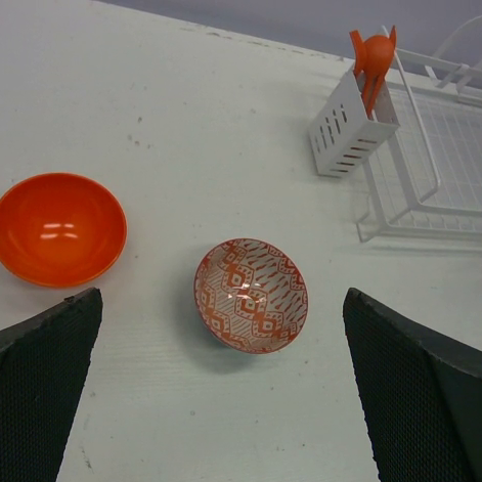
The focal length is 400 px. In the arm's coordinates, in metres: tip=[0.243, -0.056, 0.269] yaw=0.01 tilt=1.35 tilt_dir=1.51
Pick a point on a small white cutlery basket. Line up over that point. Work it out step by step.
Small white cutlery basket: at (348, 129)
Going straight down, the gripper lands at: (140, 402)
Error right in the picture: about 0.203 m
Error up in the picture: about 0.311 m
Picture right, in the arm's axes = (cos(yaw), sin(yaw)) = (cos(0.01), sin(0.01)) = (1.000, 0.010)
Picture up, in the arm's axes = (-sin(yaw), cos(yaw)) = (-0.010, 1.000)
Move = error right * picture right + error up * picture up = 0.203 * (1.000, 0.010) + 0.311 * (-0.010, 1.000) = (0.200, 0.313) m
Goal = tip + move = (0.243, -0.056) + (0.200, 0.313) = (0.443, 0.257) m
Distance to move = sqrt(0.200^2 + 0.313^2) = 0.371 m
Lined up before moving (within 0.02 m)? 0.371 >= 0.02, so no
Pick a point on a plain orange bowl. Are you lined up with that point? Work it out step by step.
Plain orange bowl: at (58, 227)
Going straight down, the gripper lands at: (140, 402)
Error right in the picture: about -0.099 m
Error up in the picture: about 0.149 m
Picture right, in the arm's axes = (cos(yaw), sin(yaw)) = (cos(0.01), sin(0.01)) = (1.000, 0.010)
Picture up, in the arm's axes = (-sin(yaw), cos(yaw)) = (-0.010, 1.000)
Move = error right * picture right + error up * picture up = -0.099 * (1.000, 0.010) + 0.149 * (-0.010, 1.000) = (-0.100, 0.148) m
Goal = tip + move = (0.243, -0.056) + (-0.100, 0.148) = (0.143, 0.092) m
Distance to move = sqrt((-0.100)^2 + 0.148^2) = 0.179 m
Lined up (within 0.02 m)? 0.179 >= 0.02, so no
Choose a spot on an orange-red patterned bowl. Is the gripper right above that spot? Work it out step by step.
Orange-red patterned bowl: at (250, 296)
Going straight down, the gripper lands at: (140, 402)
Error right in the picture: about 0.102 m
Error up in the picture: about 0.112 m
Picture right, in the arm's axes = (cos(yaw), sin(yaw)) = (cos(0.01), sin(0.01)) = (1.000, 0.010)
Picture up, in the arm's axes = (-sin(yaw), cos(yaw)) = (-0.010, 1.000)
Move = error right * picture right + error up * picture up = 0.102 * (1.000, 0.010) + 0.112 * (-0.010, 1.000) = (0.101, 0.113) m
Goal = tip + move = (0.243, -0.056) + (0.101, 0.113) = (0.344, 0.057) m
Distance to move = sqrt(0.101^2 + 0.113^2) = 0.152 m
Lined up (within 0.02 m)? 0.152 >= 0.02, so no
